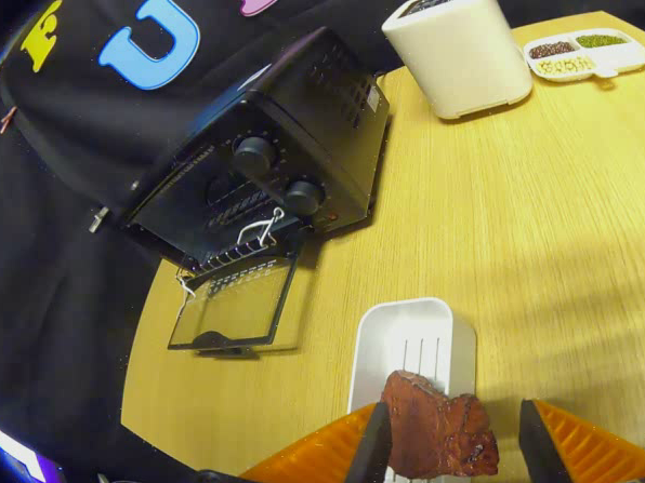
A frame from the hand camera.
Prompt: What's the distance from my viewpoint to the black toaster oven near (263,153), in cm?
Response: 29.1 centimetres from the camera.

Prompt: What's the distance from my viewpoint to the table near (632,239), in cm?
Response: 16.6 centimetres from the camera.

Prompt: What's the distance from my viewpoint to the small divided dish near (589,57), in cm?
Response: 27.0 centimetres from the camera.

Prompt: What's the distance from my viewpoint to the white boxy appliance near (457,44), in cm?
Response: 28.3 centimetres from the camera.

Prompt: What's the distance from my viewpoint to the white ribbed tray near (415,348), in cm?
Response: 23.4 centimetres from the camera.

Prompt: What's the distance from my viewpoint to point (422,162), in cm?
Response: 37.8 centimetres from the camera.

